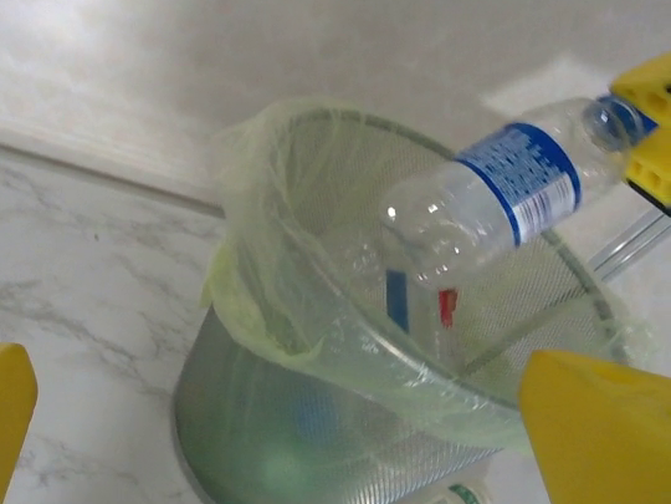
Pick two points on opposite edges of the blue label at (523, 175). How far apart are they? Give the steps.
Physical span: about 5.3 cm
Edge pixels: (494, 133), (556, 222)
Apparent span = sqrt((556 - 494)^2 + (222 - 133)^2) = 108 px
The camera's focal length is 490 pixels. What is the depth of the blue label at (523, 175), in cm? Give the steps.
Distance from the camera = focal length * physical span / apparent span = 490 * 5.3 / 108 = 24.0 cm
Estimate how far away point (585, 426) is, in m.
0.08
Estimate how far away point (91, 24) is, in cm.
52.5
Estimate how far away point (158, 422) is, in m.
0.44
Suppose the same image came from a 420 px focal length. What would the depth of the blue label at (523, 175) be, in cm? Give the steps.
Distance from the camera = focal length * physical span / apparent span = 420 * 5.3 / 108 = 20.6 cm
